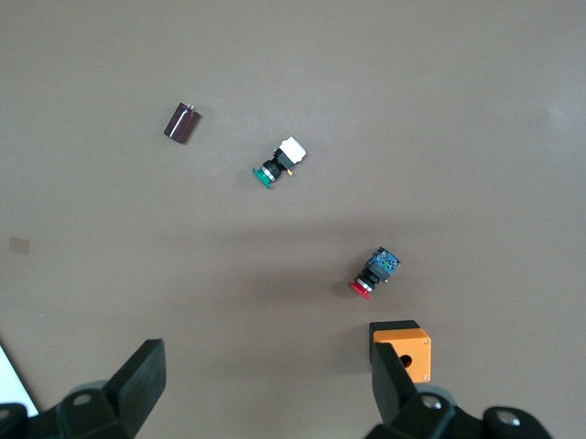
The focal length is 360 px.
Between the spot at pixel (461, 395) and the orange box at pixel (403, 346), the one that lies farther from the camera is the spot at pixel (461, 395).
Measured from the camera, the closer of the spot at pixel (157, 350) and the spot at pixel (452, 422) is the spot at pixel (452, 422).
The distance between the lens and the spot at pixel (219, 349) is 57.4 cm.
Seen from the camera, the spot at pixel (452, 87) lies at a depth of 52.6 cm.
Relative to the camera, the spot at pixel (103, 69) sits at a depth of 50.9 cm.
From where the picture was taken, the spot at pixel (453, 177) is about 54.5 cm away.
